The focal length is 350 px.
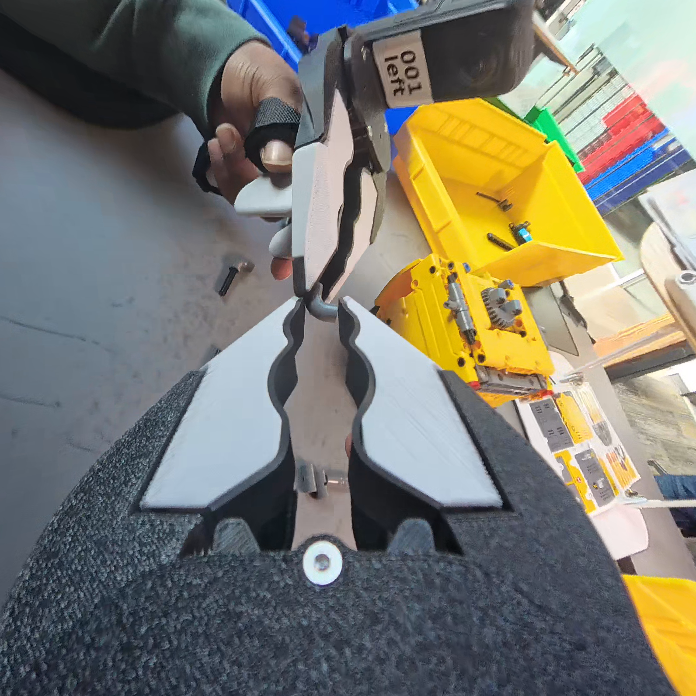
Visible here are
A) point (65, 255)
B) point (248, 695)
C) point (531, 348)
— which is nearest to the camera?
point (248, 695)

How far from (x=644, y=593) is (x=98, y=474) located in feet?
1.034

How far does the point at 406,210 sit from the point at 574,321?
0.353 meters

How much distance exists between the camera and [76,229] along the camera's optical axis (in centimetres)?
20.2

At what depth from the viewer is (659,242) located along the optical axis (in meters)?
0.334

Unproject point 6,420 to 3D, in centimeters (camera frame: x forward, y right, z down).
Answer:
(15.1, -15.5, 3.3)

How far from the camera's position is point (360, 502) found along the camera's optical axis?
0.260ft

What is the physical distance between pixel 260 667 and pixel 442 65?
0.819 feet

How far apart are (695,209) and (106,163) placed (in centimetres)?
47.7

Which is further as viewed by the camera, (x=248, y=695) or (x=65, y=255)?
(x=65, y=255)

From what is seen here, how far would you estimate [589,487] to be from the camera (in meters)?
0.379

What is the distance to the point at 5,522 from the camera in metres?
0.139

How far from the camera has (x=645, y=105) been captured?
12.729ft

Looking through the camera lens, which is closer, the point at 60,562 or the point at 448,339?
the point at 60,562

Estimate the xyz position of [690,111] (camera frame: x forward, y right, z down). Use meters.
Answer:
(3.471, 3.228, -2.256)

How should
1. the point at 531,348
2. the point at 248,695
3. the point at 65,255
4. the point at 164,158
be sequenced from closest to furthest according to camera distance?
the point at 248,695 < the point at 65,255 < the point at 531,348 < the point at 164,158

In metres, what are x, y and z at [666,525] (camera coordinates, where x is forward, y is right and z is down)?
(0.462, 0.384, 0.214)

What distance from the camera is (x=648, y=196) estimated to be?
34.9cm

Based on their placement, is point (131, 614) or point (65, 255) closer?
point (131, 614)

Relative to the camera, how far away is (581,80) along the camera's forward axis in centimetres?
453.4

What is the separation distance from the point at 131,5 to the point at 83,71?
0.209 ft

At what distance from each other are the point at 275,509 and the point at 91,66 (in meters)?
0.318

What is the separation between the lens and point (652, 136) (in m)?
3.830
